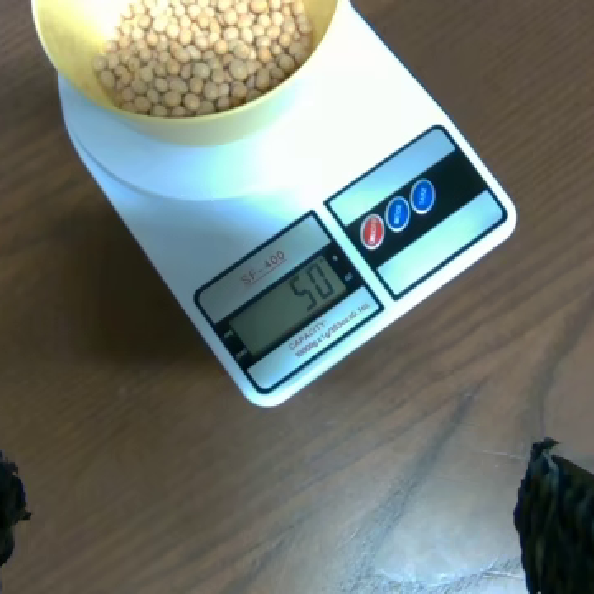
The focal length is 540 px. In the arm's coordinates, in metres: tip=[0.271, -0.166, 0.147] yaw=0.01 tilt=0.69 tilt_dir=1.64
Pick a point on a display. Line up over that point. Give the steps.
Display: pixel (311, 289)
Spot straight below the gripper: (287, 449)
Gap right in the picture ≈ 0.011 m
Gap up in the picture ≈ 0.071 m
Picture right, in the arm's axes = (cos(yaw), sin(yaw)) = (cos(0.01), sin(0.01)) = (1.000, 0.010)
Picture up, in the arm's axes = (-sin(yaw), cos(yaw)) = (-0.010, 1.000)
Move = gap right × picture right + gap up × picture up = 0.011 × (1.000, 0.010) + 0.071 × (-0.010, 1.000) = (0.010, 0.071) m
Target = tip + move = (0.271, -0.166) + (0.010, 0.071) = (0.281, -0.095) m
Distance to move = √(0.010² + 0.071²) = 0.072 m
Lined up to begin with (within 0.02 m)? 0.072 ≥ 0.02, so no
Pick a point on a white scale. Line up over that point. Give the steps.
White scale: pixel (304, 225)
Spot straight below the gripper: (287, 449)
Gap right in the picture ≈ 0.008 m
Gap up in the picture ≈ 0.099 m
Picture right, in the arm's axes = (cos(yaw), sin(yaw)) = (cos(0.01), sin(0.01)) = (1.000, 0.010)
Picture up, in the arm's axes = (-sin(yaw), cos(yaw)) = (-0.010, 1.000)
Move = gap right × picture right + gap up × picture up = 0.008 × (1.000, 0.010) + 0.099 × (-0.010, 1.000) = (0.007, 0.099) m
Target = tip + move = (0.271, -0.166) + (0.007, 0.099) = (0.278, -0.067) m
Distance to move = √(0.007² + 0.099²) = 0.099 m
Lined up to begin with (within 0.02 m)? 0.099 ≥ 0.02, so no
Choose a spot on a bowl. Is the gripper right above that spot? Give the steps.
Bowl: pixel (76, 23)
Spot straight below the gripper: (287, 449)
Gap right in the picture ≈ -0.082 m
Gap up in the picture ≈ 0.167 m
Picture right, in the arm's axes = (cos(yaw), sin(yaw)) = (cos(0.01), sin(0.01)) = (1.000, 0.010)
Picture up, in the arm's axes = (-sin(yaw), cos(yaw)) = (-0.010, 1.000)
Move = gap right × picture right + gap up × picture up = -0.082 × (1.000, 0.010) + 0.167 × (-0.010, 1.000) = (-0.084, 0.166) m
Target = tip + move = (0.271, -0.166) + (-0.084, 0.166) = (0.187, 0.000) m
Distance to move = √((-0.084)² + 0.166²) = 0.186 m
Lined up (within 0.02 m)? 0.186 ≥ 0.02, so no
